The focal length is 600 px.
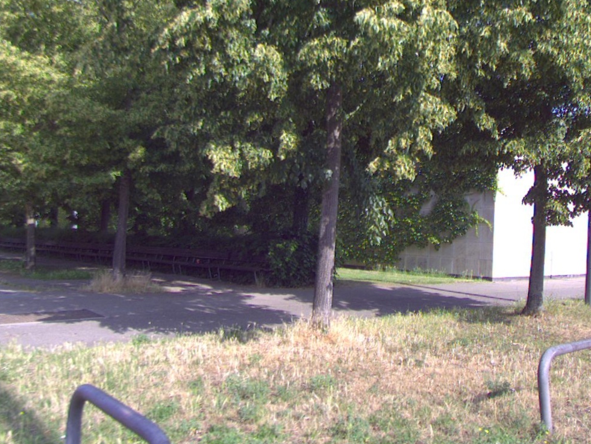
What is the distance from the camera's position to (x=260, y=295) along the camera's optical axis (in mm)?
12984

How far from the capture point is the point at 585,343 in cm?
764

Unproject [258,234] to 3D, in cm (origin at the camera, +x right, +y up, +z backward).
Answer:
(-97, -35, -1620)

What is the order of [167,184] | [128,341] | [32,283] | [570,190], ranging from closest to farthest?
[128,341]
[570,190]
[167,184]
[32,283]

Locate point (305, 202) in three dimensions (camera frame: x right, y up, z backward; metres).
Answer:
(0.30, 0.50, -16.27)

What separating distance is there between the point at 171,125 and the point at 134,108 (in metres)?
5.27

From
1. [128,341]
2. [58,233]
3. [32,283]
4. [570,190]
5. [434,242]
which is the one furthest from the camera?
[58,233]

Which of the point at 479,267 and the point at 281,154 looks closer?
the point at 281,154

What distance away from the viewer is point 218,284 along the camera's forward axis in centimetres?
1471

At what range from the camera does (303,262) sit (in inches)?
604

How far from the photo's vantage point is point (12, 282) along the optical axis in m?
14.3

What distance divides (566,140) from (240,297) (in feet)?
23.0

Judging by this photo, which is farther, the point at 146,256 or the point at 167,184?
the point at 146,256

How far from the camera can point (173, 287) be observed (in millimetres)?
13552

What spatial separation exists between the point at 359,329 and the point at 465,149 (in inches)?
142

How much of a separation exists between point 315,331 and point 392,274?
46.2ft

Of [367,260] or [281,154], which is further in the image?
[367,260]

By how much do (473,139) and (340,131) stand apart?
3340 millimetres

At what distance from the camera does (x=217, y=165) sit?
6267 mm

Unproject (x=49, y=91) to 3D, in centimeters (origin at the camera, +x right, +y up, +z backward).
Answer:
(-415, 212, -1046)

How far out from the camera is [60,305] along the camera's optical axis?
1045cm

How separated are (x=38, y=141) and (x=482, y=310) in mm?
8659

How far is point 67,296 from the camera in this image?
37.7 ft
